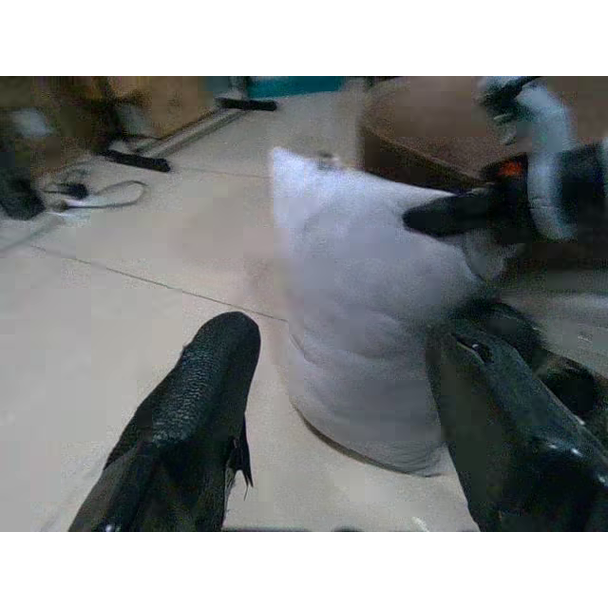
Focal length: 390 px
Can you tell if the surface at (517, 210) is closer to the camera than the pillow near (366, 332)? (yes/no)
yes
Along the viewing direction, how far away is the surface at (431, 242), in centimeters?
36.9 centimeters
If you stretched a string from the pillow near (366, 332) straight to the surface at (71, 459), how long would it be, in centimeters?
53.6 centimeters
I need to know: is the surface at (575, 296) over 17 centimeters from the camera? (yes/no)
yes
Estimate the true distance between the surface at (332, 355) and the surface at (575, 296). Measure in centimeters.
27.0 centimeters
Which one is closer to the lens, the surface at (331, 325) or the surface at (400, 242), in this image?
the surface at (400, 242)
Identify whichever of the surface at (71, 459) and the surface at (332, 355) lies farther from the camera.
the surface at (71, 459)
